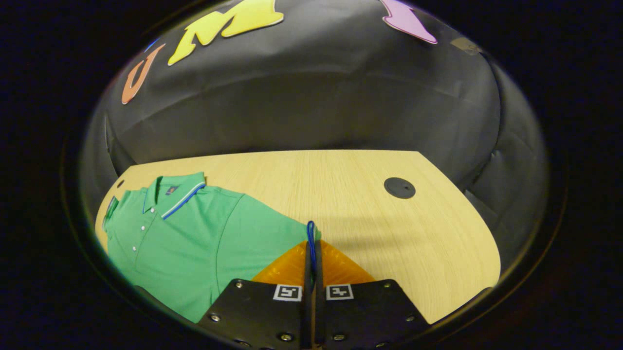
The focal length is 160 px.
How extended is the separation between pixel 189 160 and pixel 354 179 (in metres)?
0.400

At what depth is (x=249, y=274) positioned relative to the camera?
0.111m

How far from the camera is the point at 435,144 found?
0.998 feet

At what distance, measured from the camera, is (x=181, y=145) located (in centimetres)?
31.3

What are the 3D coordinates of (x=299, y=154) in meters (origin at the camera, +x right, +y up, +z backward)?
(-0.026, 0.057, -0.307)

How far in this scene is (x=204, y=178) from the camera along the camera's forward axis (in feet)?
0.797

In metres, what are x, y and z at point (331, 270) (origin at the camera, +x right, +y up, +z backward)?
(0.013, -0.071, -0.089)

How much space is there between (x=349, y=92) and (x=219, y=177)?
0.302 meters

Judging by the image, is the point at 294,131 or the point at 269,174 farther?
the point at 294,131

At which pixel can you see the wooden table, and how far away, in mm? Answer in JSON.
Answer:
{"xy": [340, 194], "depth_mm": 202}

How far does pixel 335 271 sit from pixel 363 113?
12.08 inches

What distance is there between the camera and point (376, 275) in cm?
10.8

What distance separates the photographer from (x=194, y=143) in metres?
0.313

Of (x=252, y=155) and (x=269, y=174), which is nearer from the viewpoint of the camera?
(x=269, y=174)

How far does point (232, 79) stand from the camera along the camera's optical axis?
0.222 m

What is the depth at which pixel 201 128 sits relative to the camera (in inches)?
11.35

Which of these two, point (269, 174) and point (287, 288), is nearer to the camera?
point (287, 288)

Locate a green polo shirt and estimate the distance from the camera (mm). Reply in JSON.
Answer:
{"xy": [194, 233], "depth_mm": 142}

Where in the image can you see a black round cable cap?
(399,187)

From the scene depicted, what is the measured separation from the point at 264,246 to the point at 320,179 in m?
0.135
